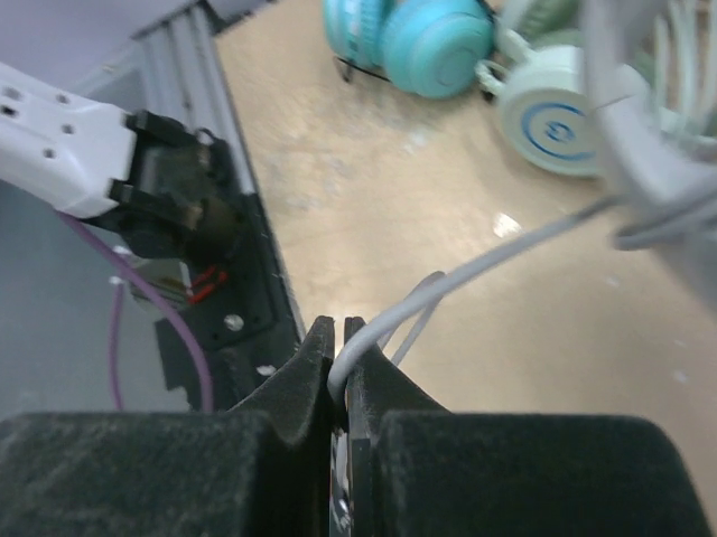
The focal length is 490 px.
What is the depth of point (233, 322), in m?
0.413
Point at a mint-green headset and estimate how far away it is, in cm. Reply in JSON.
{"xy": [426, 39], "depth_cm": 35.6}
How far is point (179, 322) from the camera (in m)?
0.403
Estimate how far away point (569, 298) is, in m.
0.344
